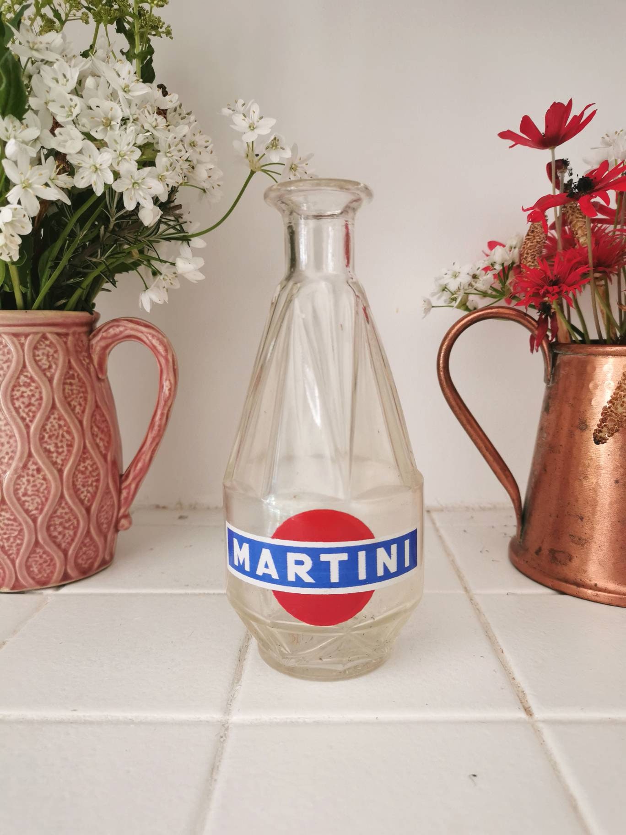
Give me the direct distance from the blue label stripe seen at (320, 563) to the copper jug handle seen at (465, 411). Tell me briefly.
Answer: Approximately 18.0 cm.
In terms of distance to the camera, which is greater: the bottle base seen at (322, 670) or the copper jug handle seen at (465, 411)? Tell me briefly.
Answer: The copper jug handle, by depth.
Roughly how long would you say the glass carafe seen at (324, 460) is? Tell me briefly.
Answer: Approximately 23.1 cm.
